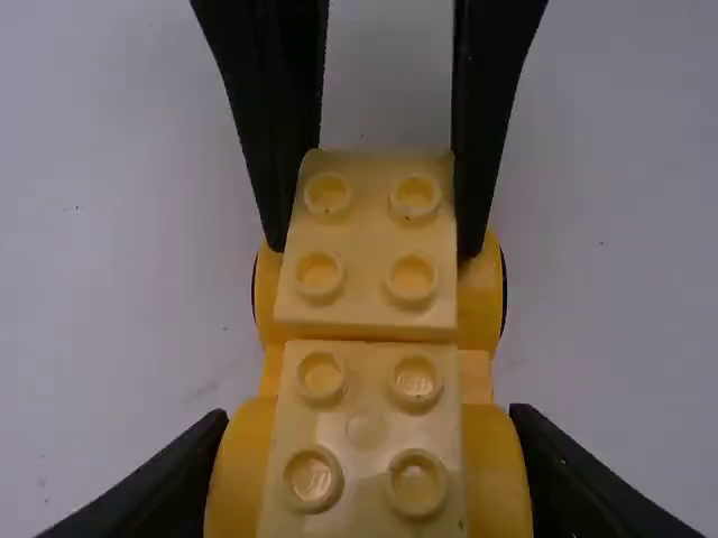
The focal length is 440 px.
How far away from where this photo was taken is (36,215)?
0.496ft

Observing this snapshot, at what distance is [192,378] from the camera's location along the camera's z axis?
119mm

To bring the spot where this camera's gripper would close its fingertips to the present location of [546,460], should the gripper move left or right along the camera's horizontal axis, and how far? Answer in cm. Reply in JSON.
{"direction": "right", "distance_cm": 2.8}

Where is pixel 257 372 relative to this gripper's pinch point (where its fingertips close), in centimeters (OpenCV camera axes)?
(-3.1, -0.8, 2.4)

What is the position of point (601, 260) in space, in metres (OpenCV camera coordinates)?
(0.071, -0.004, 0.132)

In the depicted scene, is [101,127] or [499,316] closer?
[499,316]

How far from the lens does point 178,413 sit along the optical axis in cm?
11.4

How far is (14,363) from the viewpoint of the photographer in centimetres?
12.3

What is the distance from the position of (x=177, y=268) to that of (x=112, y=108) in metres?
0.092

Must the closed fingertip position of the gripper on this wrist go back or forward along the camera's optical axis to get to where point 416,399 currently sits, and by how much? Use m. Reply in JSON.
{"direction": "back", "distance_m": 0.021}

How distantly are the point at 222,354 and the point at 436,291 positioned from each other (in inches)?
2.74

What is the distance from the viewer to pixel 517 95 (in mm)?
172

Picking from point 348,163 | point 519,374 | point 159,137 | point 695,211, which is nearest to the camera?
point 348,163

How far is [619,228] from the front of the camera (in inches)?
5.43

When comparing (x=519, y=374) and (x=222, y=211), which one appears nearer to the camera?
(x=519, y=374)

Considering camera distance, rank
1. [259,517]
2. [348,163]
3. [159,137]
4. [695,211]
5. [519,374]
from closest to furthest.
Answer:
[259,517] → [348,163] → [519,374] → [695,211] → [159,137]

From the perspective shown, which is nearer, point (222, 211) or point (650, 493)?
point (650, 493)

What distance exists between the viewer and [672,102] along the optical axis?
0.167m

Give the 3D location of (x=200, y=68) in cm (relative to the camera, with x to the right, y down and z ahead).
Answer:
(-7.4, -9.0, 19.1)

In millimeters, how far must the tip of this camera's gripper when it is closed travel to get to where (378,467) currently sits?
24

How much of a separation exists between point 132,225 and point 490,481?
13.4 centimetres

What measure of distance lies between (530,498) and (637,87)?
0.170m

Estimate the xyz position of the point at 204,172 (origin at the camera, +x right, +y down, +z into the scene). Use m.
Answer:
(-0.059, -0.037, 0.158)

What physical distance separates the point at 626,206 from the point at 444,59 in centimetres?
9.7

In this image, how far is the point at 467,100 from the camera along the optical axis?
0.073 m

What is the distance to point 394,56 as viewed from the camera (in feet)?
0.621

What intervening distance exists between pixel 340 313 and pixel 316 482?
0.028 meters
